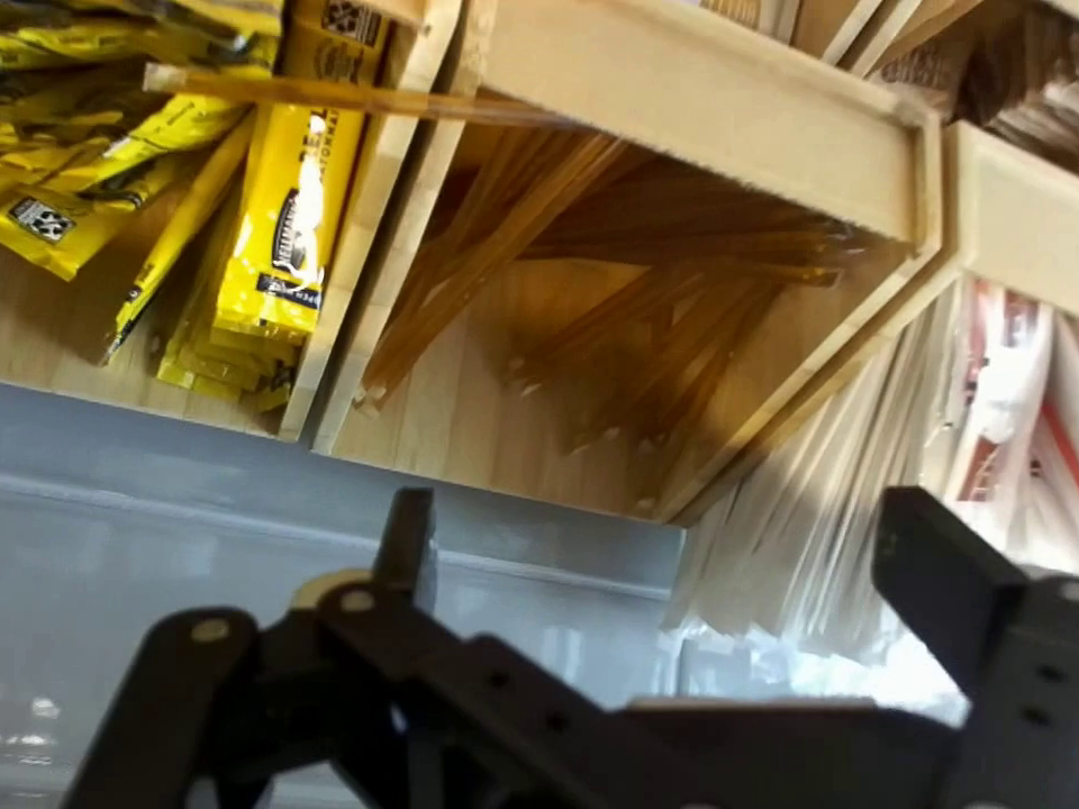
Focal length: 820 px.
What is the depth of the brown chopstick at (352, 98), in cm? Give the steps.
True span ≈ 10.9 cm
Endpoints: (144, 77), (583, 123)
Apparent span = √((583 - 144)² + (123 - 77)²) = 441 px
Distance from the camera = focal length · true span / apparent span = 820 · 10.9 / 441 = 20.3 cm
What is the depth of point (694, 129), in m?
0.237
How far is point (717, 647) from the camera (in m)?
0.409
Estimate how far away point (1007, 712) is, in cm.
8.5
